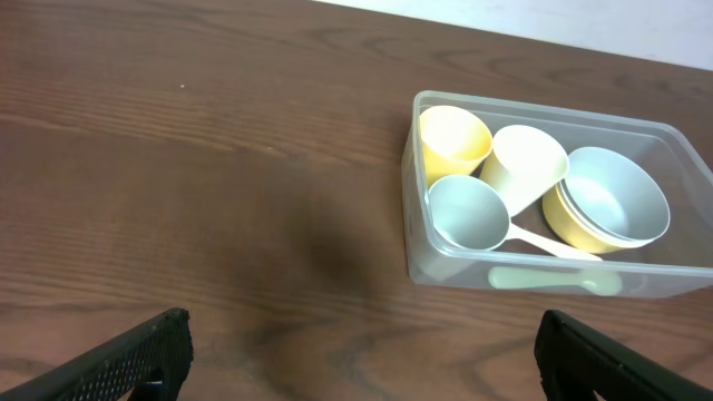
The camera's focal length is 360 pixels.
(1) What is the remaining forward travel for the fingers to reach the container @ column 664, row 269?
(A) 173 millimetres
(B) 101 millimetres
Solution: A
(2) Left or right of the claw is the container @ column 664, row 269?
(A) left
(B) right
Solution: B
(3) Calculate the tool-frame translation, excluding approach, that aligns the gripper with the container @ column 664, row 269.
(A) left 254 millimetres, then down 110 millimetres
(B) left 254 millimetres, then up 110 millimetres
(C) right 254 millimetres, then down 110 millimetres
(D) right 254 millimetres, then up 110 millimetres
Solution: C
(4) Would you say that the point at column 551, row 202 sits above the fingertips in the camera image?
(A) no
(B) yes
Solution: B
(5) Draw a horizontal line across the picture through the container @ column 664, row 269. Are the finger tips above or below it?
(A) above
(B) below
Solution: B
